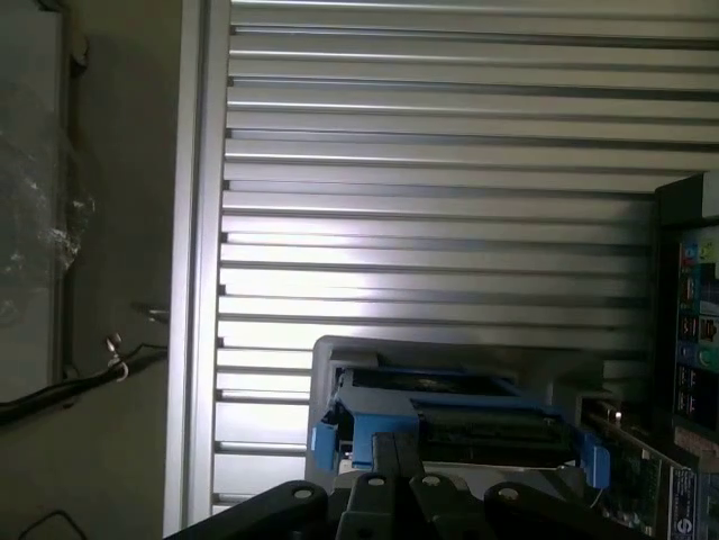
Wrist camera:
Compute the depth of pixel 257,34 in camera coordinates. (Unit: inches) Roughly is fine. Somewhere near 13 in.
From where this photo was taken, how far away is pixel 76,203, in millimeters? It's about 1072 mm away.
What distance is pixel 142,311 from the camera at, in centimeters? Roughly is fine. 114 cm, roughly.
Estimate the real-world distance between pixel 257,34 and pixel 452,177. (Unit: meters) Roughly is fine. I'd say 0.19 m.
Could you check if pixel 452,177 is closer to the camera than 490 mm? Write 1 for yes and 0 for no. 1
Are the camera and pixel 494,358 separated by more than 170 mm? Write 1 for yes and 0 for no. 1
